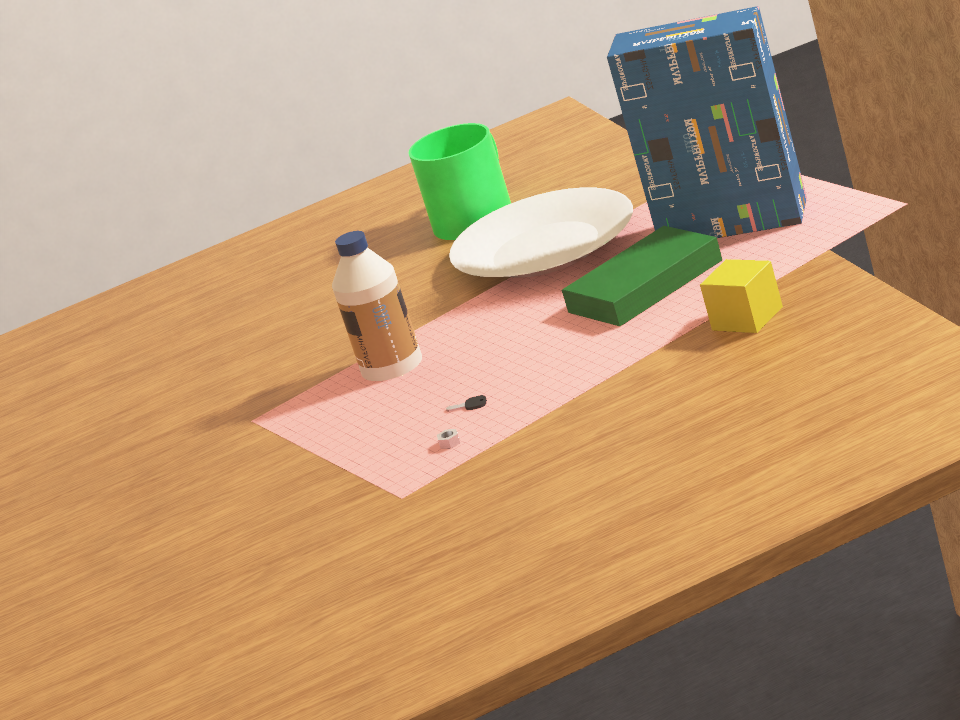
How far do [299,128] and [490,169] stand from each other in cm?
262.8

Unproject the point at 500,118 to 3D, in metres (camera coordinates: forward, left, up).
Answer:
(5.709, -0.042, 0.498)

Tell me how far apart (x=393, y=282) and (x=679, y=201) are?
0.315 metres

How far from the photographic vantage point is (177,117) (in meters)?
5.510

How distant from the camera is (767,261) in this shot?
263.5cm

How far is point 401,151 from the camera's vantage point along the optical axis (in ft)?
18.609

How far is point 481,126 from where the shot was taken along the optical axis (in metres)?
3.034

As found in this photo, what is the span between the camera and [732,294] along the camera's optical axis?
261.5 centimetres

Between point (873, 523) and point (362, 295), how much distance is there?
0.637 metres

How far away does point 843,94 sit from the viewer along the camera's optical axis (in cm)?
342.5

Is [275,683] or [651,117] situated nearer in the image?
[275,683]

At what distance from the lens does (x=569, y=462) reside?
8.202 feet

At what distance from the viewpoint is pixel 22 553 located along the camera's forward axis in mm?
2645

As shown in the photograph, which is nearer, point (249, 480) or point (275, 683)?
point (275, 683)

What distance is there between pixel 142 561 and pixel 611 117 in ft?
10.970

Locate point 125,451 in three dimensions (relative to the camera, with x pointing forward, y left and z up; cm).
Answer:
(278.2, 35.6, -9.2)

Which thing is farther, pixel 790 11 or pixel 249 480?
pixel 790 11

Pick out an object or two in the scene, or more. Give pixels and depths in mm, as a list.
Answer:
- plate (541, 233): 2963 mm
- mug (458, 177): 2987 mm
